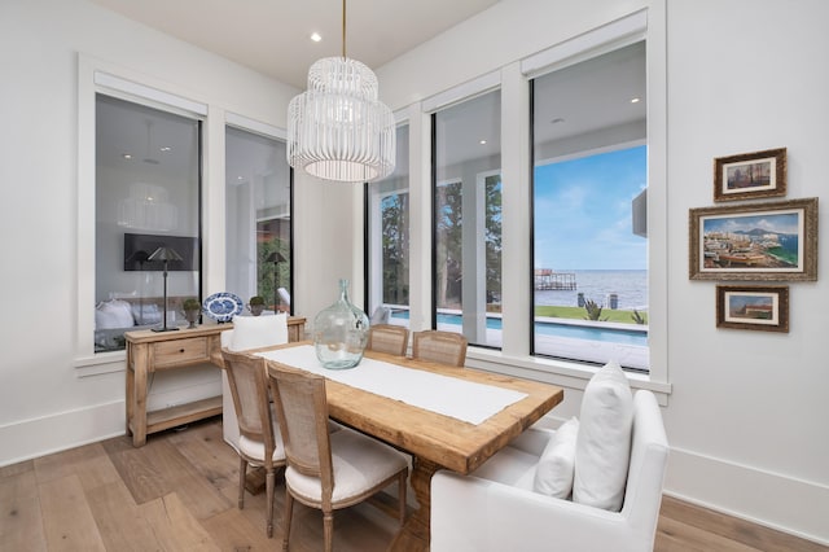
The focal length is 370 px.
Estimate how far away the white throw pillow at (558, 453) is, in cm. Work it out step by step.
Opposite edges: (573, 417), (560, 499)
True size ≈ 27.5 cm
Size in the image = √((573 - 560)² + (499 - 417)²) = 83 px
Depth = focal length × true size / size in the image = 370 × 27.5 / 83 = 122.6 cm
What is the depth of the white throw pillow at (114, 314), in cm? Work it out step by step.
Opposite edges: (94, 315), (133, 316)
True size ≈ 32.7 cm
Size in the image = √((133 - 94)² + (316 - 315)²) = 39 px
Depth = focal length × true size / size in the image = 370 × 32.7 / 39 = 310.2 cm
